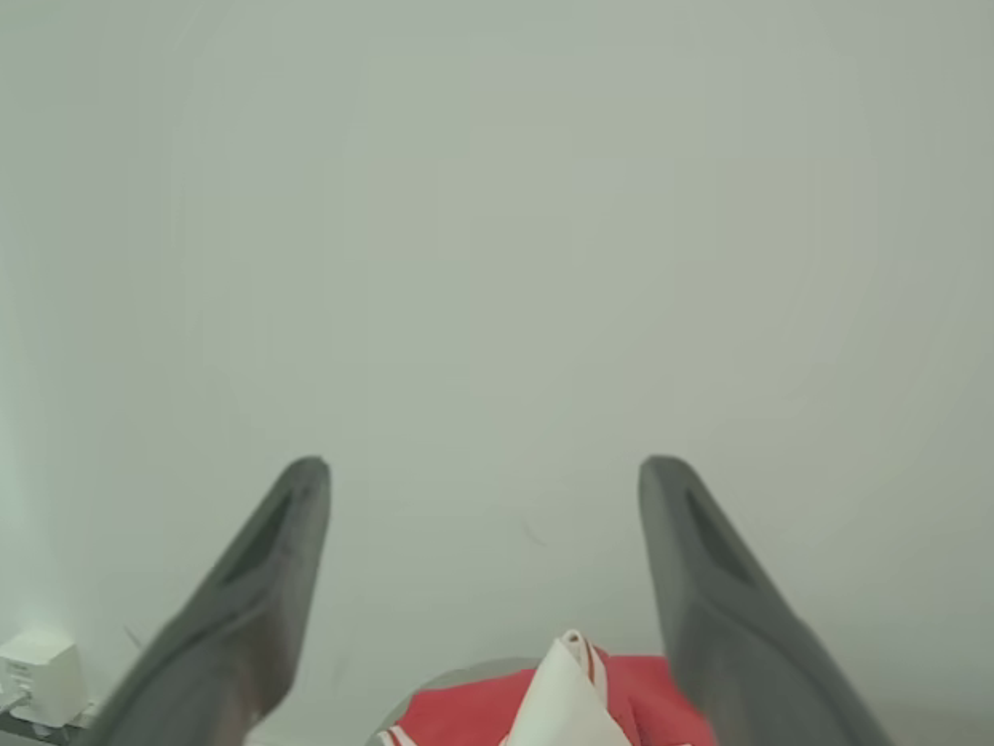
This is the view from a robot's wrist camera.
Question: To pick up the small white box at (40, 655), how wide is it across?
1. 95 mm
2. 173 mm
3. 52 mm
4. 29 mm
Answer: 1

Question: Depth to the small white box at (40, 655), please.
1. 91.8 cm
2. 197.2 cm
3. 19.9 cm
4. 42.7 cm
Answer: 1

